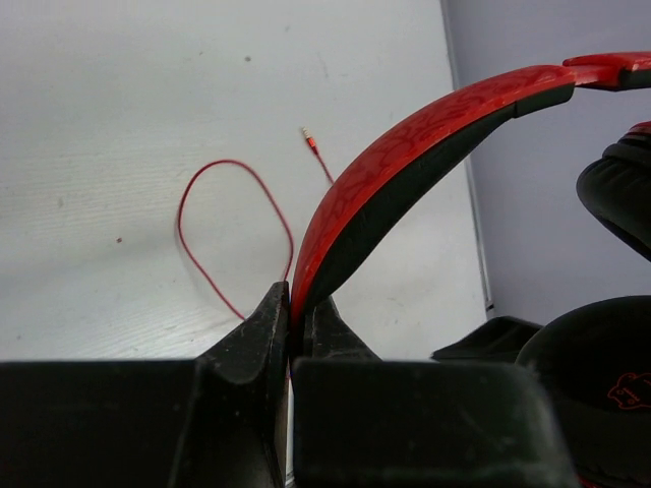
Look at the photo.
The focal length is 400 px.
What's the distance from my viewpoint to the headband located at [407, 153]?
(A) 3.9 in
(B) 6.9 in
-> (A) 3.9 in
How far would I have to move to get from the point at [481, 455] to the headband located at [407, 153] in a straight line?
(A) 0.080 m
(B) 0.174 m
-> (A) 0.080 m
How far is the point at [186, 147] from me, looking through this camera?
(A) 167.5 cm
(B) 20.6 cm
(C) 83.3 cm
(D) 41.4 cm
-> (D) 41.4 cm
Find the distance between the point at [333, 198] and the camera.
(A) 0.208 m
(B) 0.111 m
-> (B) 0.111 m
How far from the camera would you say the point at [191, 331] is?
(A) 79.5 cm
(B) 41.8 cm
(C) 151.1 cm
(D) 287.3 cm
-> (B) 41.8 cm
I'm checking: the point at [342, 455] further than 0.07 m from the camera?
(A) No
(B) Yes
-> (A) No
